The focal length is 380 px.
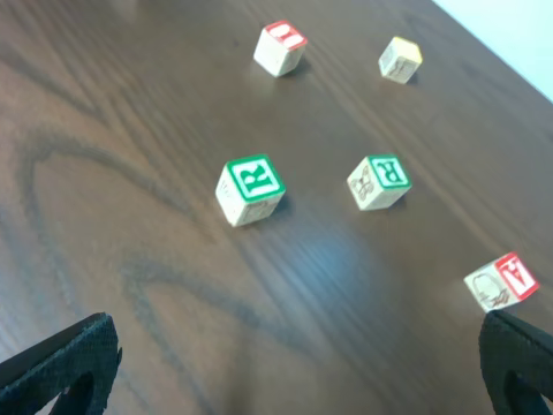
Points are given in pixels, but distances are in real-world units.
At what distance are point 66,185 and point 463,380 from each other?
10.65 inches

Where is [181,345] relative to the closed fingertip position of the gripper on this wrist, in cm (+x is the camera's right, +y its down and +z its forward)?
(-5.2, 3.6, 9.8)

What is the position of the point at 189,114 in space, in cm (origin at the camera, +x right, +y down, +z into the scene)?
(-6.3, -6.7, 27.4)

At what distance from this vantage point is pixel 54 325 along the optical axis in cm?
18.0

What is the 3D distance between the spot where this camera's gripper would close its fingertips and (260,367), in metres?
0.117

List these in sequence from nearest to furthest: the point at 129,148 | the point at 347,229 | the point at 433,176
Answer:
the point at 129,148, the point at 347,229, the point at 433,176

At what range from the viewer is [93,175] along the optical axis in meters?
0.225

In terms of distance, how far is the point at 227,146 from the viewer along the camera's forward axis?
0.884 feet

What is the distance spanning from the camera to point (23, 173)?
212 mm

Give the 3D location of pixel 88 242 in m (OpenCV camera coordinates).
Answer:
(-0.101, 0.019, 0.205)

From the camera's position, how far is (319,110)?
325mm

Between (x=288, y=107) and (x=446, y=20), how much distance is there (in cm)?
36.7

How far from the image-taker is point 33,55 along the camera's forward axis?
25.6 cm

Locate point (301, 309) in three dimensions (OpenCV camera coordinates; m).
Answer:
(0.015, 0.061, 0.224)

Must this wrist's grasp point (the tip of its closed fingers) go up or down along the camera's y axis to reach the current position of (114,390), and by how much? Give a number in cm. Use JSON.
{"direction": "down", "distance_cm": 5.0}

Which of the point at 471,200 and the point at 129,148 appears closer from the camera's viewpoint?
the point at 129,148

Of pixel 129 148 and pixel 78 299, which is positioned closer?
pixel 78 299

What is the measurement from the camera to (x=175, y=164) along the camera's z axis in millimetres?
248

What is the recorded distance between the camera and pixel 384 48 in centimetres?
41.8

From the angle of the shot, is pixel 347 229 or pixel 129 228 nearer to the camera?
pixel 129 228

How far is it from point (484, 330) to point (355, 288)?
0.155 metres

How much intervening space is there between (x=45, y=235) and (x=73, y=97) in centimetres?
10.1

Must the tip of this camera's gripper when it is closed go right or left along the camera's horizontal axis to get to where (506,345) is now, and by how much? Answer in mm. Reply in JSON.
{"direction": "right", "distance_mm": 46}

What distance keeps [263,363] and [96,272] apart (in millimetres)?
100

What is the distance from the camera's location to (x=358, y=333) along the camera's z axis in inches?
8.97

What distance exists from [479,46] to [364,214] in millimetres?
403

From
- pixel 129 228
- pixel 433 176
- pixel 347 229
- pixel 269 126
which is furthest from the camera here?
pixel 433 176
